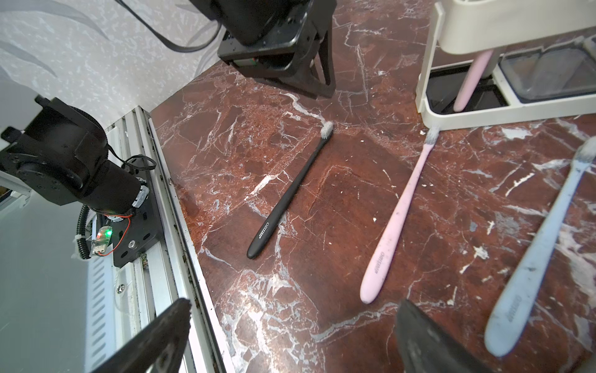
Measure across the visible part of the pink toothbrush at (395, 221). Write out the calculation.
Actual span ≈ 17.9 cm
Edge pixels: (364, 302), (434, 126)
Apparent span = √((434 − 364)² + (302 − 126)²) = 189 px
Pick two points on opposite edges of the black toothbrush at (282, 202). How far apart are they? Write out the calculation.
Actual span ≈ 18.9 cm
Edge pixels: (249, 258), (332, 123)
Apparent span = √((332 − 249)² + (258 − 123)²) = 158 px
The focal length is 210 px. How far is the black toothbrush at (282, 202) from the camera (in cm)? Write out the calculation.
Depth = focal length × actual span ÷ apparent span = 210 × 18.9 ÷ 158 = 25.1 cm
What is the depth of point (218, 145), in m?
0.347
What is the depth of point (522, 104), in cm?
19.8
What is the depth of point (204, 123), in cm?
39.7
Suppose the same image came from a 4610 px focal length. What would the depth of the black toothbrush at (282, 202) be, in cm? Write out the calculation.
Depth = focal length × actual span ÷ apparent span = 4610 × 18.9 ÷ 158 = 551.4 cm
